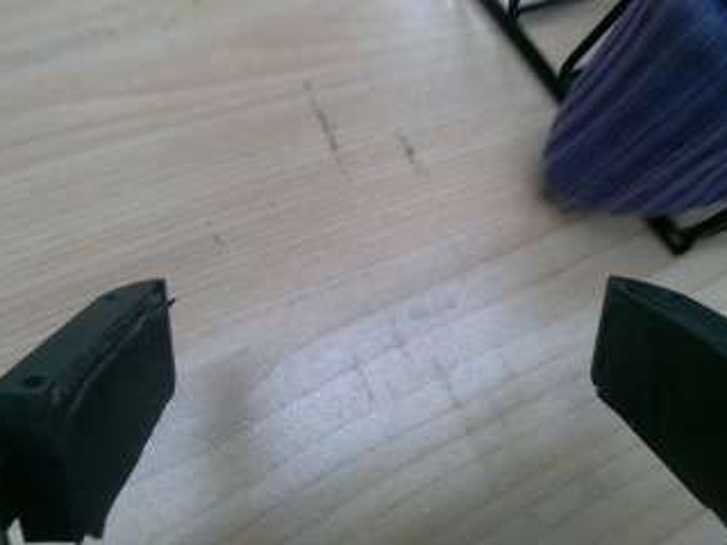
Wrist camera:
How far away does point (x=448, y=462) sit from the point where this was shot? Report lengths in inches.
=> 4.8 inches
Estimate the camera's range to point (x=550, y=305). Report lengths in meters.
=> 0.138 meters
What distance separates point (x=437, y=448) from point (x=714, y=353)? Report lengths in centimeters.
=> 6.8 centimeters
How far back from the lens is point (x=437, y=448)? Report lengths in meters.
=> 0.123 meters
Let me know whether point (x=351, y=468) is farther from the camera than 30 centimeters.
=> No
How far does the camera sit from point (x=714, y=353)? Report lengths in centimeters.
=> 7.2 centimeters
